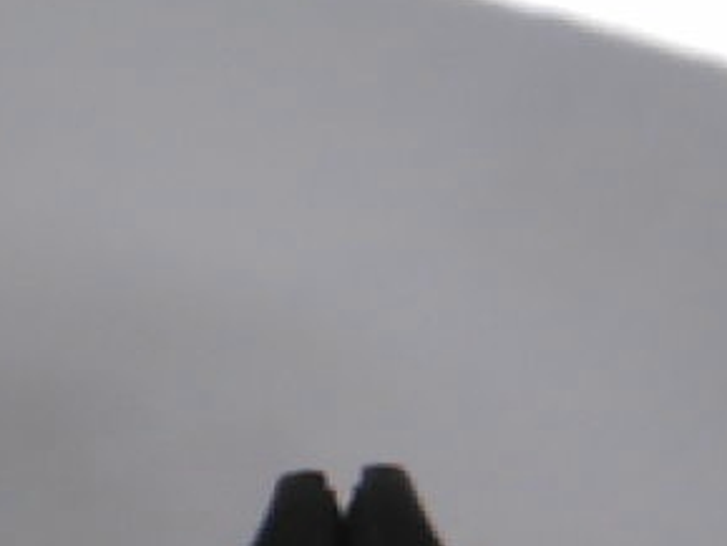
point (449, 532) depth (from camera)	186 mm
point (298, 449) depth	185 mm
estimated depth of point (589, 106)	193 mm
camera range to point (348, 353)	186 mm
